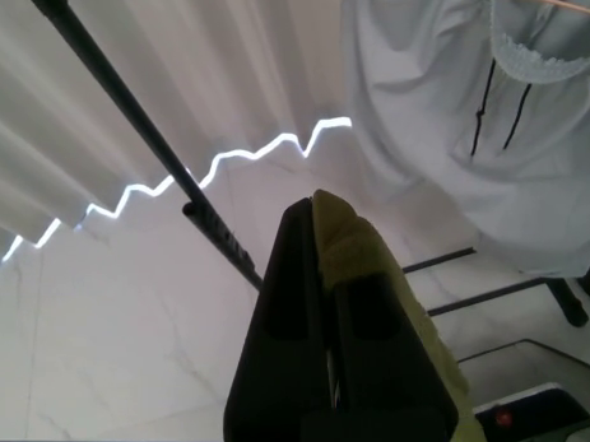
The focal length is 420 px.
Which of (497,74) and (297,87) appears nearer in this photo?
(497,74)

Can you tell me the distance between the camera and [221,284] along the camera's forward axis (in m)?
1.367

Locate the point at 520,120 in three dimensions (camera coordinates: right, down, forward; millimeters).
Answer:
(274, -123, 509)

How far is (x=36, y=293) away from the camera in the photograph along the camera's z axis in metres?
1.496

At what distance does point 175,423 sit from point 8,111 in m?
1.025

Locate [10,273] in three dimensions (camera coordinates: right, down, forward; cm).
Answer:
(-111.8, 20.6, 155.8)

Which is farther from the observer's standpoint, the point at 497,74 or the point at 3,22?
the point at 3,22

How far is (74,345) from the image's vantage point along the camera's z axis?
1370mm

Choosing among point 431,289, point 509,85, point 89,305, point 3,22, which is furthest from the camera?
point 89,305

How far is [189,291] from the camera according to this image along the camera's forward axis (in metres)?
1.378

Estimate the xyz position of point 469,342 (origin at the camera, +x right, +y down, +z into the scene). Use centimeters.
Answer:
(47.3, 33.0, 113.6)

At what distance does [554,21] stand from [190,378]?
1218 millimetres

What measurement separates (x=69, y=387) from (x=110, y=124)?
0.871 metres

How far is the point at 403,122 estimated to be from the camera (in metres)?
0.618

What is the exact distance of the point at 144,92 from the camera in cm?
121.8

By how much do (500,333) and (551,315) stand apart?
0.462ft

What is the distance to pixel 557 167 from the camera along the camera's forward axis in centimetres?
55.0

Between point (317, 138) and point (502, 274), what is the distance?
30.44 inches

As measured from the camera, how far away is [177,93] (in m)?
1.280

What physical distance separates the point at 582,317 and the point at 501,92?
0.879 metres

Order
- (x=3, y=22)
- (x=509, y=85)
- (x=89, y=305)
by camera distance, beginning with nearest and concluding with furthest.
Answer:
(x=509, y=85)
(x=3, y=22)
(x=89, y=305)

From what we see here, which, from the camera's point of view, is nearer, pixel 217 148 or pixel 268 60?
pixel 268 60

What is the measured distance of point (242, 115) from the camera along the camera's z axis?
1423mm
